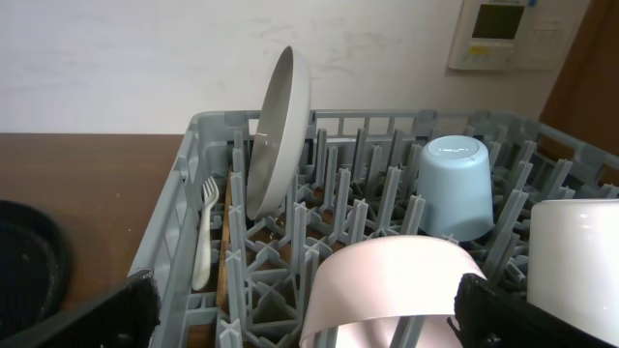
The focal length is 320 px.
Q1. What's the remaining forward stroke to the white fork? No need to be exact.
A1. 11 inches.

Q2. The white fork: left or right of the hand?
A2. Left.

